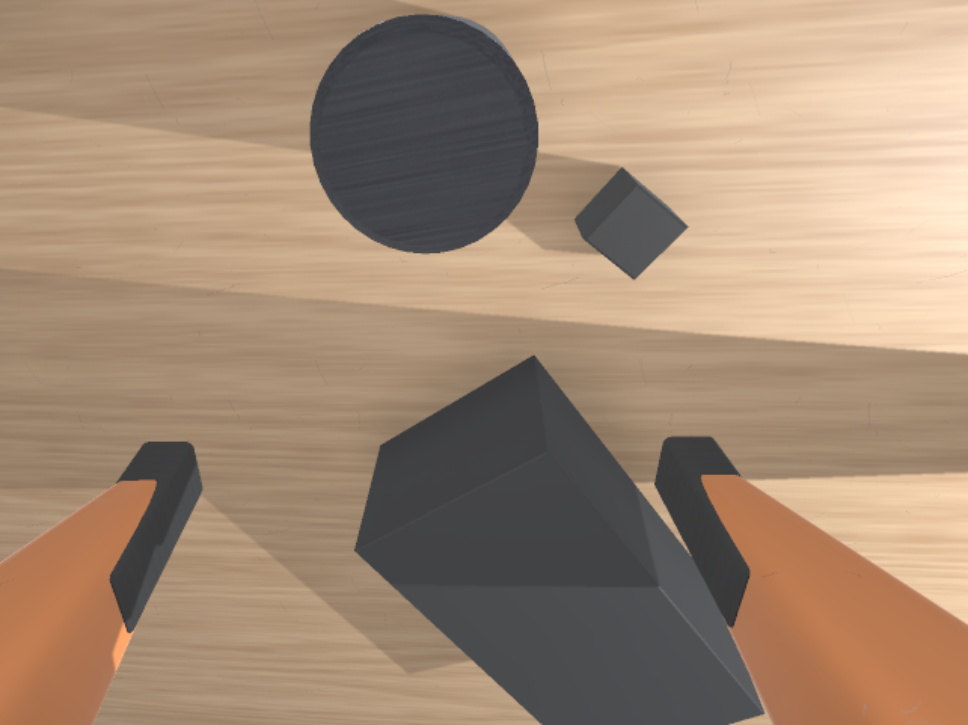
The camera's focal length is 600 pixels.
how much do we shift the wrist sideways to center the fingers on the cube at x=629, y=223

Right 0.090 meters

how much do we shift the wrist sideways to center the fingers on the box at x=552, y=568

Right 0.062 meters

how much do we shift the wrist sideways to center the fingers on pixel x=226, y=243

Left 0.106 meters

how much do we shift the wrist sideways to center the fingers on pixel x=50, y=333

Left 0.224 meters

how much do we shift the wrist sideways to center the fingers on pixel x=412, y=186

Left 0.004 meters

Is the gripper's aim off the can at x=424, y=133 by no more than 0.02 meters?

No

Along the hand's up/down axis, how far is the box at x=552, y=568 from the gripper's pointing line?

Down 0.162 meters

